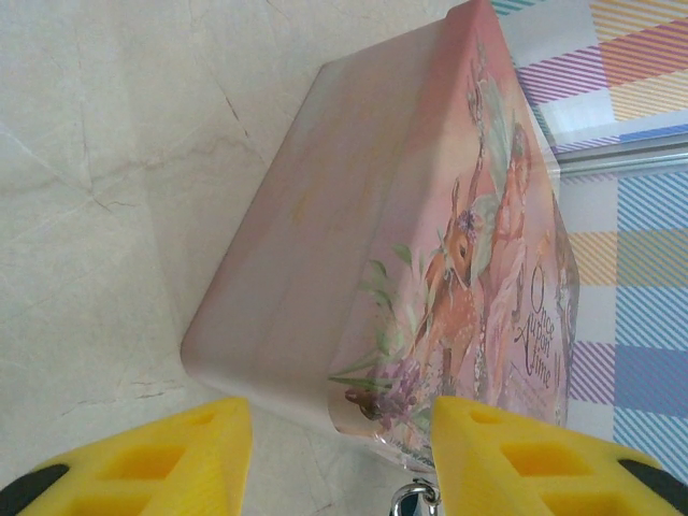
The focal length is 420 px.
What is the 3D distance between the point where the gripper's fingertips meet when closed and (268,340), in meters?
0.045

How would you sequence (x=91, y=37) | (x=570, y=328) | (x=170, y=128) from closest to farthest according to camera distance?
(x=91, y=37) → (x=170, y=128) → (x=570, y=328)

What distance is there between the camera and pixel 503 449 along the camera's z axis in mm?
68

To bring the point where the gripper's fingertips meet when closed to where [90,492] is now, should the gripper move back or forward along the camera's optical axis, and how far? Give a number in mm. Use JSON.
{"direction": "back", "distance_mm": 35}

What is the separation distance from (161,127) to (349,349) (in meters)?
0.105

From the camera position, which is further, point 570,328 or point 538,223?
point 570,328

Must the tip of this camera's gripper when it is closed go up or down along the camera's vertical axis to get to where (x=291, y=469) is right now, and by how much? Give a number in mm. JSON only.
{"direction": "down", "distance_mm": 65}

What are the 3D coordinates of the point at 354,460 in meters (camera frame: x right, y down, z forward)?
(0.009, 0.114, 0.238)

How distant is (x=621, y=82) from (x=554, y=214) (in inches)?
16.01

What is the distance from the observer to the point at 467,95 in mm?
150

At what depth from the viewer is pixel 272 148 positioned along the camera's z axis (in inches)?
7.57

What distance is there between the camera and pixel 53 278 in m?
0.124

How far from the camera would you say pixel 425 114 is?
0.473 ft

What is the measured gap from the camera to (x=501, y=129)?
179mm

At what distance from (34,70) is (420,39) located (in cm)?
13.5

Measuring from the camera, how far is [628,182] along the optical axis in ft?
2.188

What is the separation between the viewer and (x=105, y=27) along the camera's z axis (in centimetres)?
13.6

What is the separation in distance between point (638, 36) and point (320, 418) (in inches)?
22.16

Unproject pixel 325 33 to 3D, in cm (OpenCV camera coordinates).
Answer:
(-0.7, -11.9, 22.1)

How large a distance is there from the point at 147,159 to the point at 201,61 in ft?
0.156

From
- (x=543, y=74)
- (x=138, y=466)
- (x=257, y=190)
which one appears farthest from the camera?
(x=543, y=74)

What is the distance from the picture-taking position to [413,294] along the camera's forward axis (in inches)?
4.64

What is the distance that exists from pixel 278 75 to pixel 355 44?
0.071 metres

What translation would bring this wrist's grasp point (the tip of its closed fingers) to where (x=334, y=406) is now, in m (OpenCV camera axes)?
(-0.002, 0.002, 0.014)

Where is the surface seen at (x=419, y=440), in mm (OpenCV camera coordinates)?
(24, 52, 121)

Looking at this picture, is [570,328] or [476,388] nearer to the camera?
[476,388]

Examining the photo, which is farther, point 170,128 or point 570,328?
point 570,328
